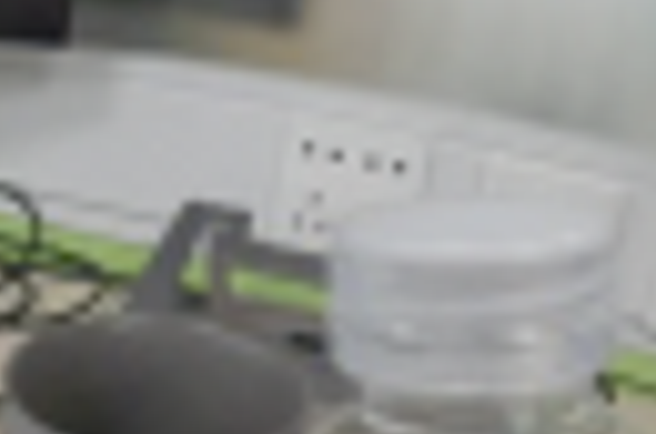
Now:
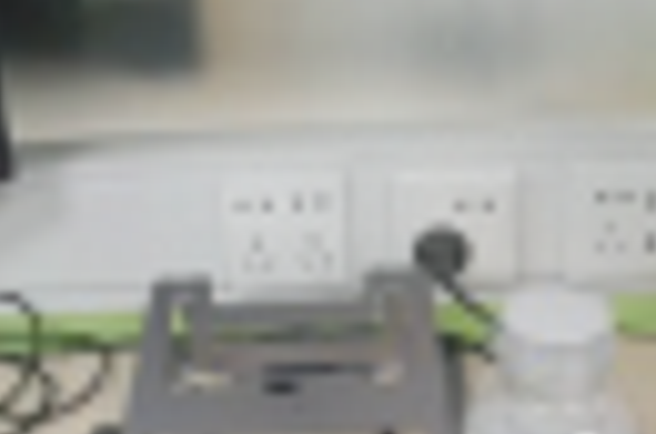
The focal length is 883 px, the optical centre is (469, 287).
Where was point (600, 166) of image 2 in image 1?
out of view
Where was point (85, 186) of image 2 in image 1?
[140, 87]
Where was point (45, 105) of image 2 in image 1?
out of view
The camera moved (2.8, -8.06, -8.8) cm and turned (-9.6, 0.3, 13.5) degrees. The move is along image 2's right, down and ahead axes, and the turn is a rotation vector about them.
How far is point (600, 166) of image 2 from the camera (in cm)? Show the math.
Match in image 1: out of view, so can't triangulate
Depth by eye ≈ 57.0 cm
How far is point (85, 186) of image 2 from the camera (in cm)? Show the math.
Match in image 1: (140, 87)
Lens distortion: too large to triangulate
Depth by eye ≈ 56.9 cm
